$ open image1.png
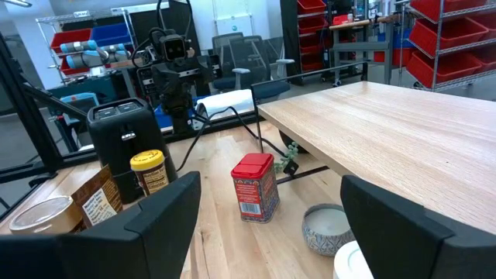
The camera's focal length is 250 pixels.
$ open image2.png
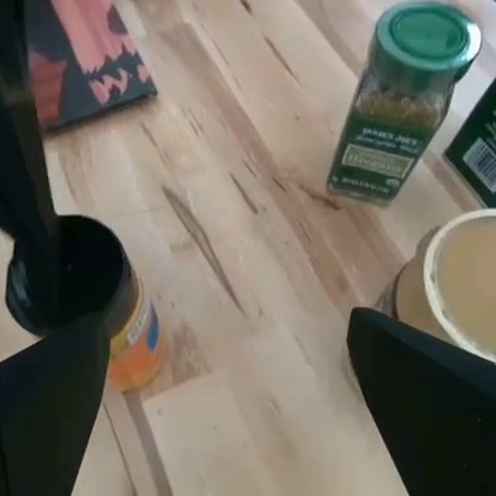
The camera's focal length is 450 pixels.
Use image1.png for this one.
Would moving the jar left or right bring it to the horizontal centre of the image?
Right.

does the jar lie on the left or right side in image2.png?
Right.

